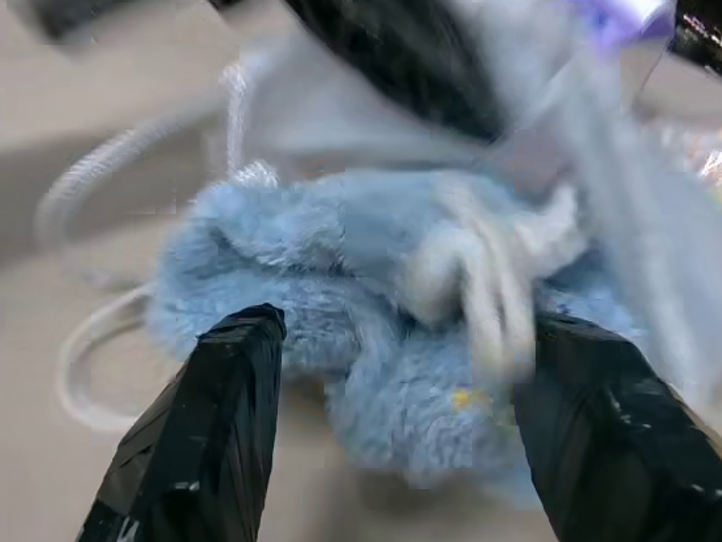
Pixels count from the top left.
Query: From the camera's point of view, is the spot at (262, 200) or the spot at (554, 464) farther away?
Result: The spot at (262, 200).
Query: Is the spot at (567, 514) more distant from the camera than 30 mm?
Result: Yep.
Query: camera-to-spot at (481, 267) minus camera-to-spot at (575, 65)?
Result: Around -20 mm.
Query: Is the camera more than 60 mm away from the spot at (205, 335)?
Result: Yep.
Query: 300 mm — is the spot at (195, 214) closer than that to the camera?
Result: Yep.
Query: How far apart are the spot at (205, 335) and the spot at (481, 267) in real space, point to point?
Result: Around 47 mm.
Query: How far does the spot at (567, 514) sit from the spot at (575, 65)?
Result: Around 85 mm.
